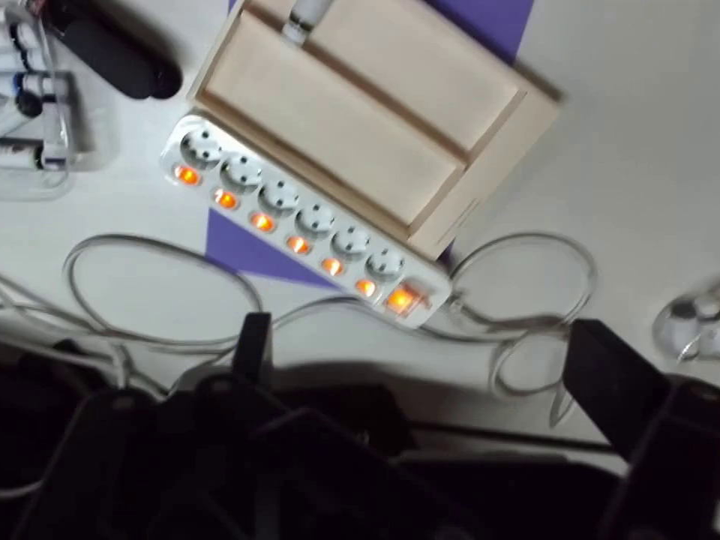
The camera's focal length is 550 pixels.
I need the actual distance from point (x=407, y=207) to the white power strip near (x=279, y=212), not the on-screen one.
About 13.0 centimetres, straight-line.

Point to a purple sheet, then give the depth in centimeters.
(x=268, y=251), 58.8 centimetres

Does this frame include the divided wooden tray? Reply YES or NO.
YES

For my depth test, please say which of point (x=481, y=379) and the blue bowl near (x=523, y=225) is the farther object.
I can't tell, because I don't see any blue bowl.

